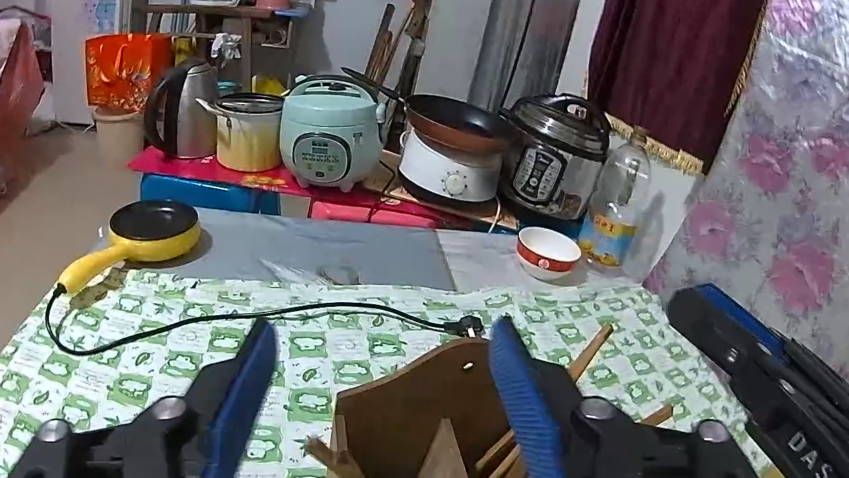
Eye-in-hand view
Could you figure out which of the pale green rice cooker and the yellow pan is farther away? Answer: The pale green rice cooker
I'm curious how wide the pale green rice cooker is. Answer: About 201 mm
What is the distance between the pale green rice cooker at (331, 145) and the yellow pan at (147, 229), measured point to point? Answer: About 375 mm
